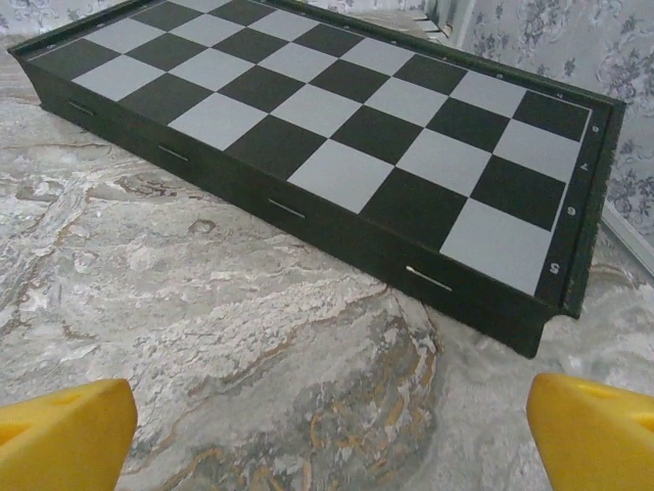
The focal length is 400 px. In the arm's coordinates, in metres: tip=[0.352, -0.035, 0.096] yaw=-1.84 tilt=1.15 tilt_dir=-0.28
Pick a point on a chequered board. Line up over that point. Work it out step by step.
Chequered board: at (451, 155)
Going straight down, the gripper lands at: (325, 470)
Gap right in the image ≈ 0.066 m
Gap up in the image ≈ 0.140 m
Image right, in the arm's axes = (cos(yaw), sin(yaw)) = (cos(-1.84), sin(-1.84)) = (-0.266, -0.964)
Image up, in the arm's axes = (-sin(yaw), cos(yaw)) = (0.964, -0.266)
Move = gap right * image right + gap up * image up = 0.066 * (-0.266, -0.964) + 0.140 * (0.964, -0.266) = (0.117, -0.101) m
New position = tip + move = (0.352, -0.035) + (0.117, -0.101) = (0.469, -0.136) m
Distance to move = sqrt(0.117^2 + (-0.101)^2) = 0.155 m
Lined up already (within 0.02 m)? 0.155 >= 0.02, so no
